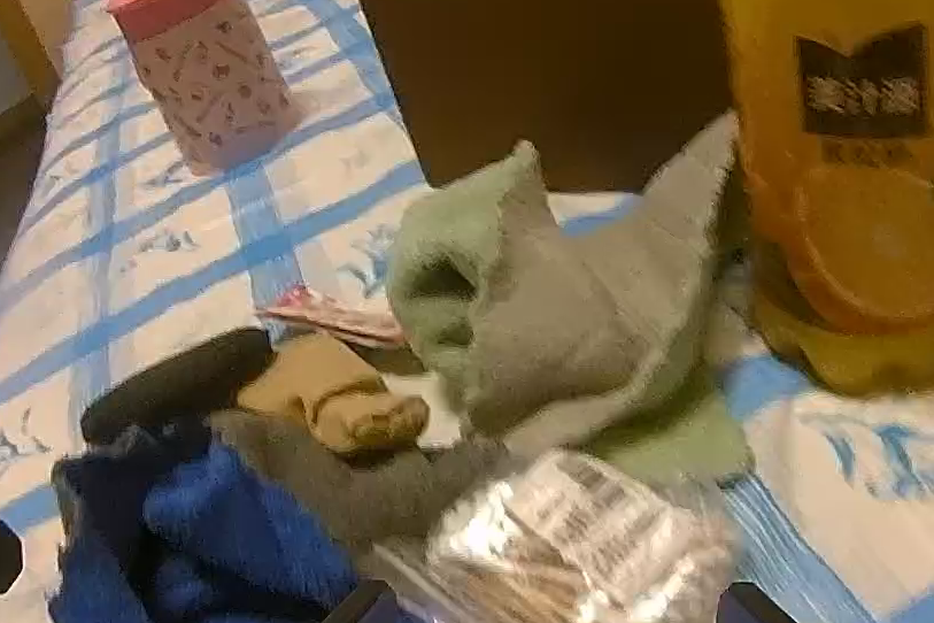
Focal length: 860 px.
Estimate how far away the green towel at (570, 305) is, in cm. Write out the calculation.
Physical size ~ 10.9 cm
Edge pixels: (395, 314), (710, 298)
Size in pixels = sqrt((710 - 395)**2 + (314 - 298)**2) = 315 px
Distance from the camera = focal length * physical size / size in pixels = 860 * 10.9 / 315 = 29.8 cm
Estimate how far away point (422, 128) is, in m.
0.411
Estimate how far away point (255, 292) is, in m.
0.413
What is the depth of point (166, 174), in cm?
55.1
